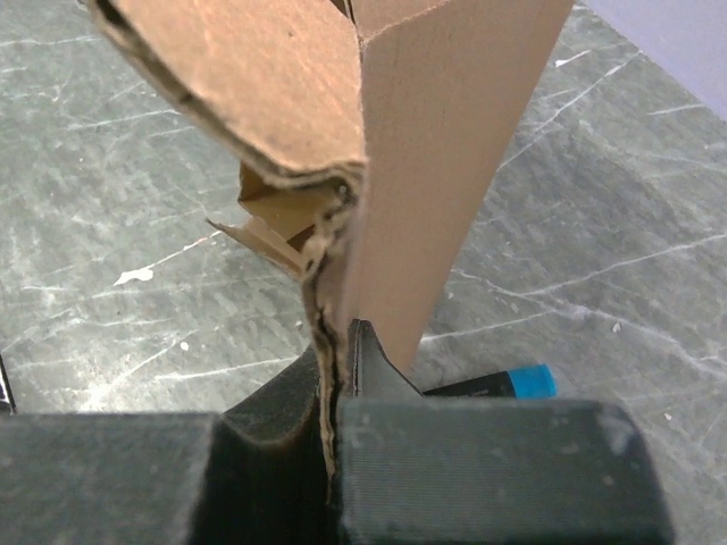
**How far into the scene is pixel (578, 468), counting from the camera? Roughly is fine. Spell it out.**
three centimetres

**How far is pixel (457, 287) to pixel (206, 369)? Roughly is fine. Spell it out.**
twenty-two centimetres

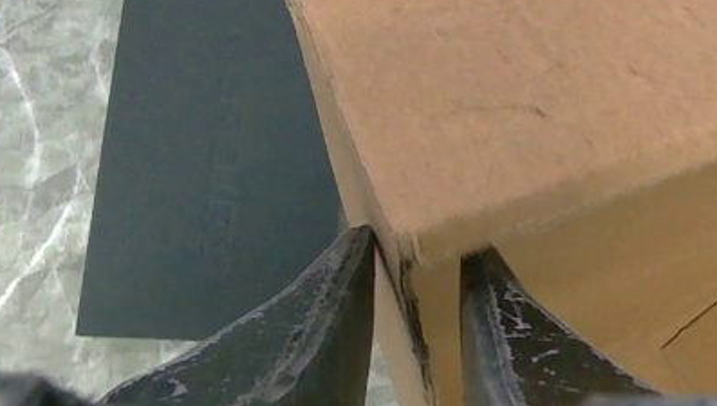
**How far into the scene is pixel (103, 42), counting from the camera? Roughly is fine. Spell it out.**
thirty-seven centimetres

**How far is pixel (508, 307) to pixel (436, 83)? Roughly is fine. Spell it out.**
four centimetres

